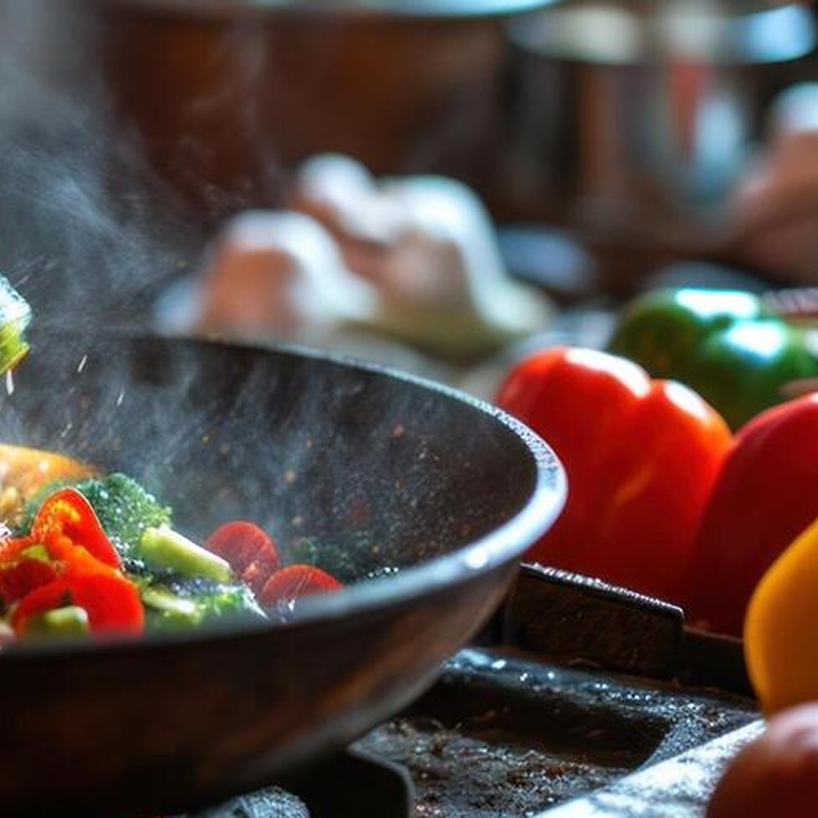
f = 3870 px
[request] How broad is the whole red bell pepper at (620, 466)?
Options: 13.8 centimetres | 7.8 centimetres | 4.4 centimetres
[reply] 7.8 centimetres
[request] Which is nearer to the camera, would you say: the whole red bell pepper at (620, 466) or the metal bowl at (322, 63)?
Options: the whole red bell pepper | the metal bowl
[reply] the whole red bell pepper
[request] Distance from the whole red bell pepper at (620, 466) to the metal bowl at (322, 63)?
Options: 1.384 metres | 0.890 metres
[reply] 0.890 metres
